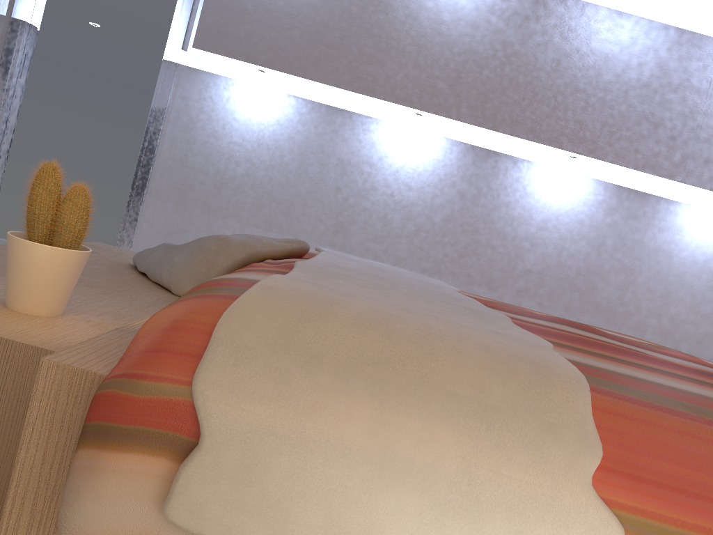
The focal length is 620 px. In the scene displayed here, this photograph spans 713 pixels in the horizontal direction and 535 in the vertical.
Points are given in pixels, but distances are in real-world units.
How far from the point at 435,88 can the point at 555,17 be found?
0.78 metres

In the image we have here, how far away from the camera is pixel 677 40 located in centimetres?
349

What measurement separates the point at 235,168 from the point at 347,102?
2.58ft

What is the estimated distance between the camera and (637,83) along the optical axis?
11.5ft

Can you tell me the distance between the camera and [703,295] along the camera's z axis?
3.79 meters

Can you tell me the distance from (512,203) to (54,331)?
3.12 metres

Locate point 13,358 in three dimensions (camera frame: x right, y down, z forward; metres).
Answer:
(-0.52, 0.14, 0.94)

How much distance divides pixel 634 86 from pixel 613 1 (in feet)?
1.61

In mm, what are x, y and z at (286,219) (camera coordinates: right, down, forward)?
(-426, -295, 3761)

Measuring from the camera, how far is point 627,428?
77 cm

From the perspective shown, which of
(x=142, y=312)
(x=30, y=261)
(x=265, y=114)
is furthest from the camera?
(x=265, y=114)

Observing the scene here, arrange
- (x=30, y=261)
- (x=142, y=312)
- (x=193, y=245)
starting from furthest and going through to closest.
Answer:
(x=193, y=245) > (x=142, y=312) > (x=30, y=261)

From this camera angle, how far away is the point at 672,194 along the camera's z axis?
3.76 meters

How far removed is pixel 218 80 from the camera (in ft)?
12.2

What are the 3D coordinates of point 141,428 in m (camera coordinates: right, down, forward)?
(-0.23, 0.17, 0.67)

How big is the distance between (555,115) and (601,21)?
584 millimetres

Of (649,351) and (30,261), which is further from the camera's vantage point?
(649,351)

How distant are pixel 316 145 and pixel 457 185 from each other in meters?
0.89

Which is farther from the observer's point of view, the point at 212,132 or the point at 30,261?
the point at 212,132

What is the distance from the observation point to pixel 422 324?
0.84m

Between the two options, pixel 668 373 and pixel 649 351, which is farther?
pixel 649 351

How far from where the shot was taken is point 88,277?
1.62 meters

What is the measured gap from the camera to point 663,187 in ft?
12.3
